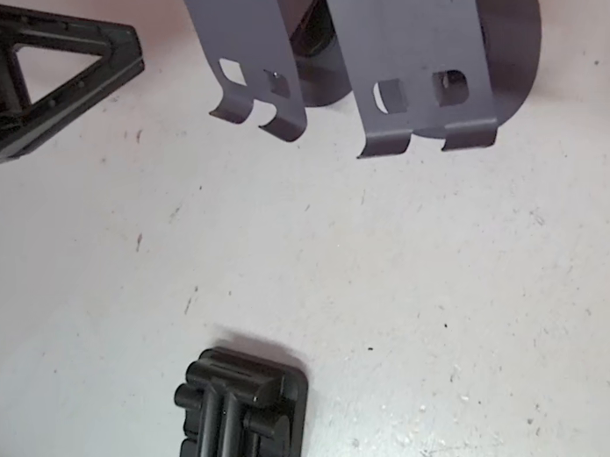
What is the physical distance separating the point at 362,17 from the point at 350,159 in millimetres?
88

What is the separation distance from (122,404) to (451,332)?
0.23m

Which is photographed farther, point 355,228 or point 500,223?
point 355,228

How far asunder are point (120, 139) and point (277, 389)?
19.9cm

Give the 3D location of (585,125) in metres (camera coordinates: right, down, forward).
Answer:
(0.124, -0.042, 0.241)

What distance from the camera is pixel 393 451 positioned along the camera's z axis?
0.29m

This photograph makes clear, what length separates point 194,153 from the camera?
0.38 m

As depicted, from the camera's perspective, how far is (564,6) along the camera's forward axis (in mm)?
249

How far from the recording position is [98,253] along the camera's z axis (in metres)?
0.42

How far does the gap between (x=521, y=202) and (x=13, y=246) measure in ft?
1.25

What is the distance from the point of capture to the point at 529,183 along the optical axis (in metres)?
0.26

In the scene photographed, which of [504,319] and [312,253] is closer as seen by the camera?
[504,319]

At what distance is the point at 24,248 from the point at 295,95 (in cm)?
27.6

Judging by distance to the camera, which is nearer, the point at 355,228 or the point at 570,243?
the point at 570,243

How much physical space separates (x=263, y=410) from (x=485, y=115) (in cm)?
17.9

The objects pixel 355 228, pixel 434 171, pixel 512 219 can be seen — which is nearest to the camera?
pixel 512 219

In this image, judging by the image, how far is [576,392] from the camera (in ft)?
0.79

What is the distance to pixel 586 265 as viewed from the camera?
239 millimetres

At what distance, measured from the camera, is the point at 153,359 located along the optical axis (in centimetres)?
38.6

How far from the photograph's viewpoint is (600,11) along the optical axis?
0.24 m

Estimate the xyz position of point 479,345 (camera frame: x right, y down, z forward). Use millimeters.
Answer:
(82, 50, 266)

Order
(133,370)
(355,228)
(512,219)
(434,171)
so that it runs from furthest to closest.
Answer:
(133,370) > (355,228) > (434,171) > (512,219)

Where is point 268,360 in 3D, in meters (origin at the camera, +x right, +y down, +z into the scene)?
(-0.017, 0.067, 0.335)
